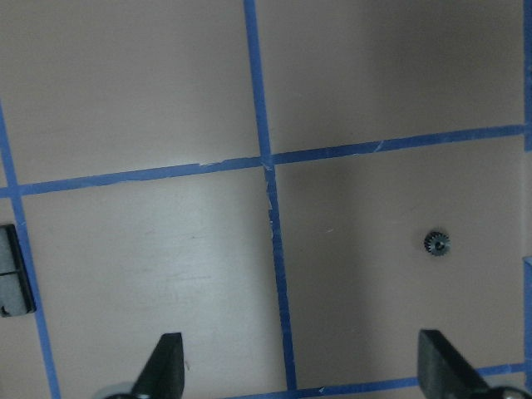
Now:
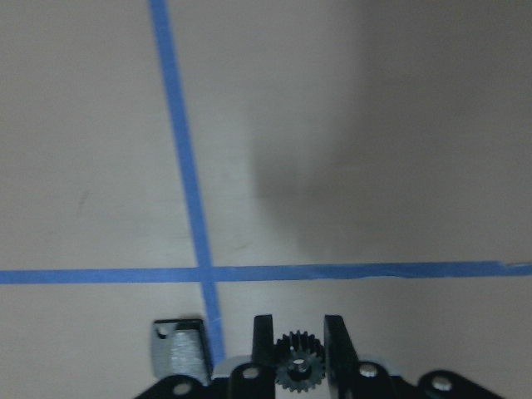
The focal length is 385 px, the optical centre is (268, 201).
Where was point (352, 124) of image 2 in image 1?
[92, 83]
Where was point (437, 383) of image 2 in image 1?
on the gripper
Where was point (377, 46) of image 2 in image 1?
[99, 35]
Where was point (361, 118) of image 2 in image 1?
[96, 79]
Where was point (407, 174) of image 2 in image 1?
[131, 113]
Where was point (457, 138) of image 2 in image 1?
[156, 87]
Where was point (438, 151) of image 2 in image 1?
[146, 97]
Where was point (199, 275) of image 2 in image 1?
[9, 192]
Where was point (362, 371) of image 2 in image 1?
on the gripper
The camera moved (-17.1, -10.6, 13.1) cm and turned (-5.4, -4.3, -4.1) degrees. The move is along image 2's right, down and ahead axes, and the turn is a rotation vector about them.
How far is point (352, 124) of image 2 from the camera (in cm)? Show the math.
Same point in image 1: (92, 83)
Lens distortion: small
Without the rotation = (92, 83) rotated by (5.4, 4.3, 4.1) degrees = (130, 35)
Disparity in x = 130 − 352 = -222 px
Pixels from centre = 130 − 268 = -138 px
Depth = (focal length × move right − pixels from centre × move ahead) / disparity = (385 × (-17.1) − (-138) × 13.1) / (-222) = (-6583.5 − (-1807.8)) / (-222) = -4775.7 / (-222) = 21.5 cm
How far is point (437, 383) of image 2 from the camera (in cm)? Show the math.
Same point in image 1: it moves with the camera, so can't triangulate
Depth by eye ≈ 10.4 cm
